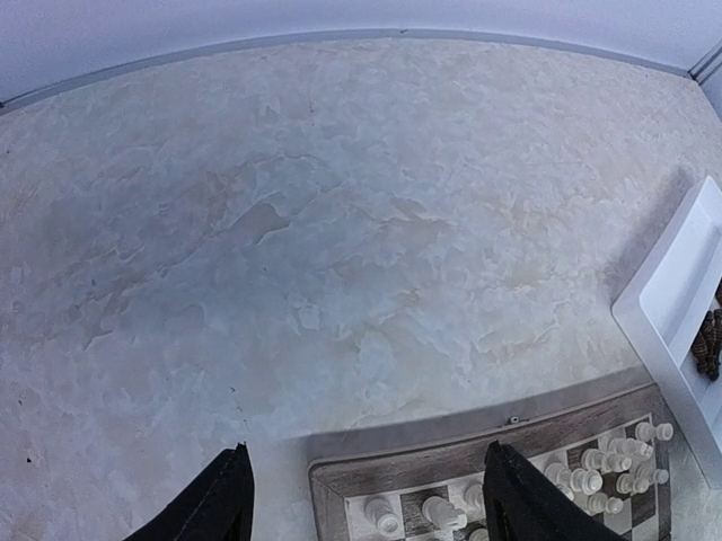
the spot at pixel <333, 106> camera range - 12.8 inches
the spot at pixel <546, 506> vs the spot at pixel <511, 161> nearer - the spot at pixel <546, 506>
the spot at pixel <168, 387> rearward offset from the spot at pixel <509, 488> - 6.3 inches
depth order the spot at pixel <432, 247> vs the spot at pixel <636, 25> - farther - the spot at pixel <636, 25>
